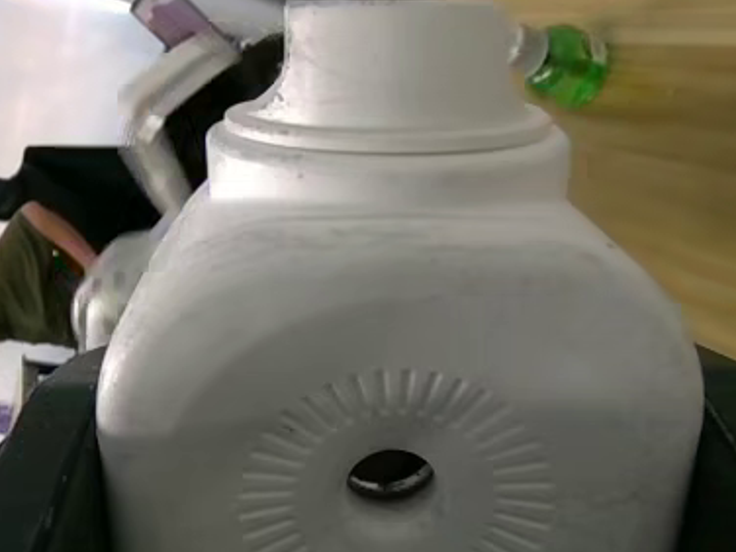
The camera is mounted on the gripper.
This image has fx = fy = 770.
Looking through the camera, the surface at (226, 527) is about 71 millimetres away.
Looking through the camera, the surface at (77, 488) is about 66 millimetres away.
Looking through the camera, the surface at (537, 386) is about 68 millimetres away.
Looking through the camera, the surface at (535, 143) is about 72 millimetres away.
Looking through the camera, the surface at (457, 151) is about 69 millimetres away.
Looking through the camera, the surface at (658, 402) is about 70 millimetres away.
